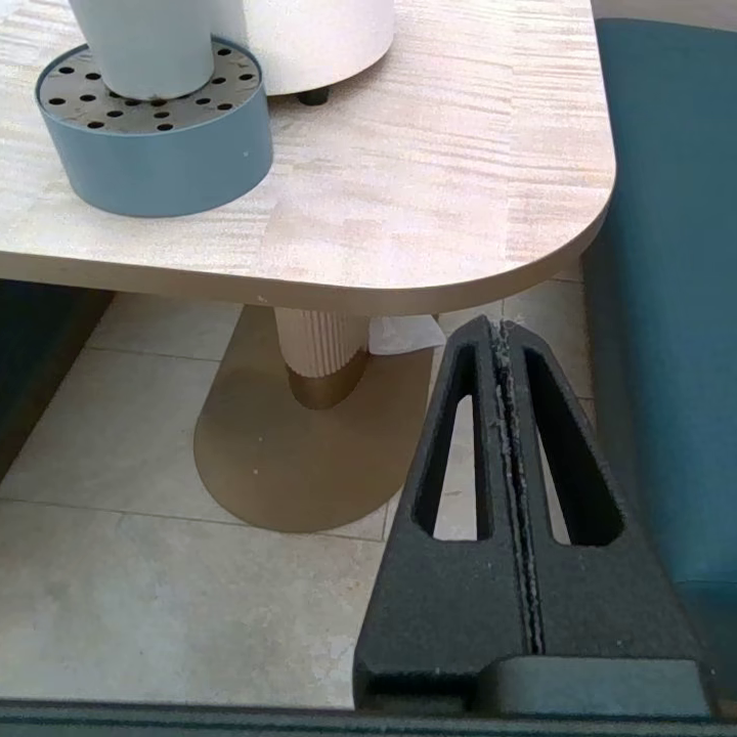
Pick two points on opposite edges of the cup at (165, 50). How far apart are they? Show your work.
Actual size ~ 6.0 cm
Edge pixels: (90, 50), (212, 50)
Size in the image = 212 - 90 = 122 px
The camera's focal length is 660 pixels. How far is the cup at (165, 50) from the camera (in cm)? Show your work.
Distance = focal length * actual size / size in the image = 660 * 6.0 / 122 = 32.5 cm
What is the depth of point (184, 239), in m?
0.348
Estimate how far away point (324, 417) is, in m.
1.088
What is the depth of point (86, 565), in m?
0.912
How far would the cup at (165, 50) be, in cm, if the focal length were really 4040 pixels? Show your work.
Distance = focal length * actual size / size in the image = 4040 * 6.0 / 122 = 198.7 cm
